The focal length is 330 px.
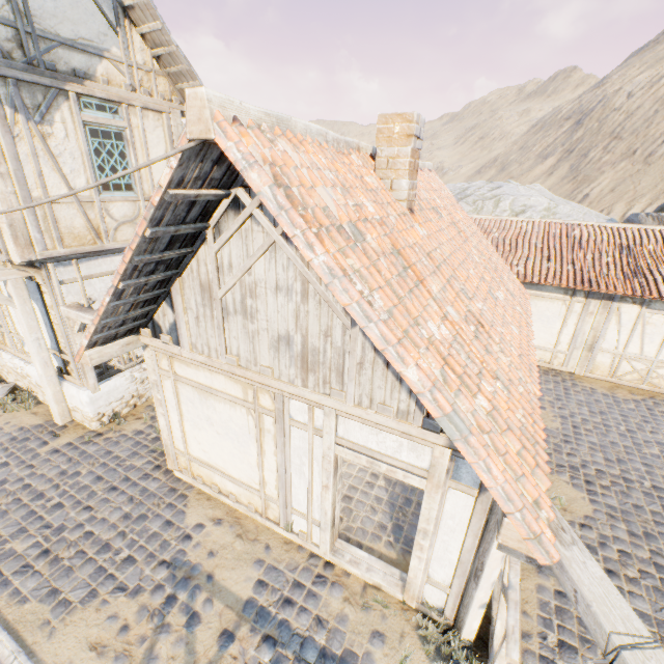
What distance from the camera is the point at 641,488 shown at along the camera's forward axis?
6816 mm

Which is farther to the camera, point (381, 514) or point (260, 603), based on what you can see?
point (381, 514)

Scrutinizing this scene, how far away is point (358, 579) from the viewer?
505cm

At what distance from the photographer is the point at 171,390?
19.0ft

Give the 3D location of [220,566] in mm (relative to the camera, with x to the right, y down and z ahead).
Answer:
(-1728, 3641, 5145)

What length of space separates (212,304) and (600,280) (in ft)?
34.7

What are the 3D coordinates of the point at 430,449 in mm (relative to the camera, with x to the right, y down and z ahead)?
(1105, 1327, 3742)

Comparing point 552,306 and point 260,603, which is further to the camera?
point 552,306

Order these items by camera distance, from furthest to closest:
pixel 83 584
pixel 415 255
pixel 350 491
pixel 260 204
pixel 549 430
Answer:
pixel 549 430 → pixel 350 491 → pixel 83 584 → pixel 415 255 → pixel 260 204

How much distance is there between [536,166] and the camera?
165ft

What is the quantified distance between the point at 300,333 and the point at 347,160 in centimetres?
227

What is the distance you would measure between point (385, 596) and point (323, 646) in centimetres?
108

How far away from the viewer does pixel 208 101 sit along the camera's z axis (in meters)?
2.42

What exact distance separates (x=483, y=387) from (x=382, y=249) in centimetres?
169

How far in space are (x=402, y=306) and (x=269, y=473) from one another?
380 cm

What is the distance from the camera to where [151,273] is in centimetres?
407

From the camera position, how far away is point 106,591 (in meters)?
4.78

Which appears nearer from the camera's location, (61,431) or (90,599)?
(90,599)

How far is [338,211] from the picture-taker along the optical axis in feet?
10.2

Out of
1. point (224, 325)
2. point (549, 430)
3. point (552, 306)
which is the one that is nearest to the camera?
point (224, 325)

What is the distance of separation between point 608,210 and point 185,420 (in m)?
44.0

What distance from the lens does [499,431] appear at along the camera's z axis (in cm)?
306

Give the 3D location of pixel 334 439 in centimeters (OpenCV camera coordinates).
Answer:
(3, 139, 430)
